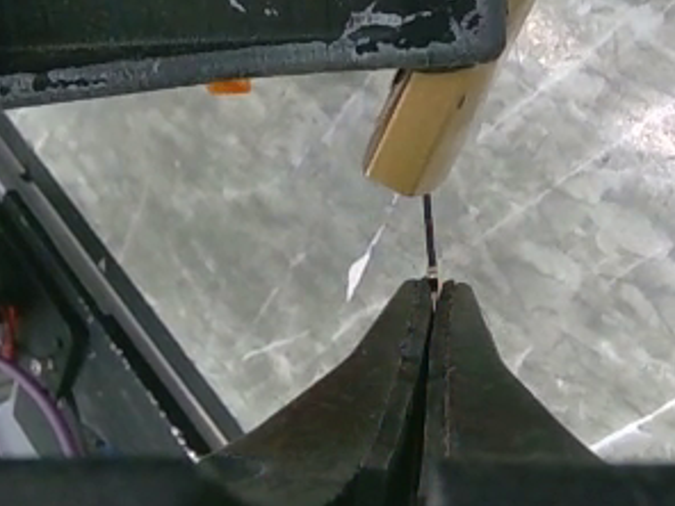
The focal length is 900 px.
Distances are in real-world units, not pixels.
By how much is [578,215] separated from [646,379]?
0.181ft

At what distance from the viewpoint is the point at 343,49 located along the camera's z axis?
103 millimetres

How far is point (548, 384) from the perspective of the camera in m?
0.30

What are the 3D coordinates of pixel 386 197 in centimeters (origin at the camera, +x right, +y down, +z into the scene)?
(1.9, -2.1, 34.1)

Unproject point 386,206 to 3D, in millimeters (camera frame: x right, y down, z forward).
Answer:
(19, -18, 342)

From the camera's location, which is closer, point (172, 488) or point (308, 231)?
point (172, 488)

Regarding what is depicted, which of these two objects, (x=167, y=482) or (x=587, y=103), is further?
(x=587, y=103)

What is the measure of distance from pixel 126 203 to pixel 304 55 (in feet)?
1.29

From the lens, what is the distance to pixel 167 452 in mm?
488

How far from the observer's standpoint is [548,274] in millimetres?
291

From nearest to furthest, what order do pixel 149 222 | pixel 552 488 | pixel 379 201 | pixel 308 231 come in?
pixel 552 488, pixel 379 201, pixel 308 231, pixel 149 222

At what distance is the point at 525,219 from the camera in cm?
29.4

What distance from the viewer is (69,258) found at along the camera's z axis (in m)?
0.55

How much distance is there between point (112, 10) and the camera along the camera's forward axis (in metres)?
0.10

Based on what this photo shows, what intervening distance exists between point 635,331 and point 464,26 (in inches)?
7.63

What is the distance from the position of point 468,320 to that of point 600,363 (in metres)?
0.17

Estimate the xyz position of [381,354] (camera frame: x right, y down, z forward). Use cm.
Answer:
(0.6, 1.2, 11.0)

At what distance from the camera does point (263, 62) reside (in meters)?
0.10

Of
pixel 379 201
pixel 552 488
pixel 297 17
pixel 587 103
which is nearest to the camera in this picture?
pixel 552 488

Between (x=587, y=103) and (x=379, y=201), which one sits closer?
(x=587, y=103)

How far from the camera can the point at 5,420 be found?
630mm

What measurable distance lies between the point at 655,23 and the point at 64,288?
1.293 feet

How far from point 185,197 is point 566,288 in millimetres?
216
